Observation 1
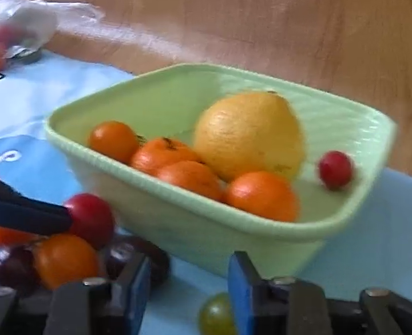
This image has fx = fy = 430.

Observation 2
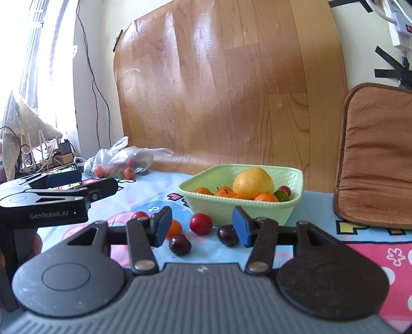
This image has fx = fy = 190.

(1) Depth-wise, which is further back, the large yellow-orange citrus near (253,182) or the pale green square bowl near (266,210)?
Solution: the large yellow-orange citrus
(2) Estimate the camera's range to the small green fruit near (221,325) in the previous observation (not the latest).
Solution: roughly 0.152 m
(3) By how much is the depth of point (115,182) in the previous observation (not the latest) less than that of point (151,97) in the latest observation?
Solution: 0.387 m
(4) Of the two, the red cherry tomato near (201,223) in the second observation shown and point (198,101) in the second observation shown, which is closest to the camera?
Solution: the red cherry tomato near (201,223) in the second observation shown
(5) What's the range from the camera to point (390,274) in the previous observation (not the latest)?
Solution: roughly 0.204 m
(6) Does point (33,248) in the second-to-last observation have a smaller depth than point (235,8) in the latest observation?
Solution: yes
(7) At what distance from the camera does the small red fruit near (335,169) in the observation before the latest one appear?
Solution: roughly 0.259 m
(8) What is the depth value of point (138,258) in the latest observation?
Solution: roughly 0.060 m
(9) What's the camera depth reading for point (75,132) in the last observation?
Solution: roughly 0.699 m
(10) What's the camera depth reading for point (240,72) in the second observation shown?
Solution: roughly 0.378 m
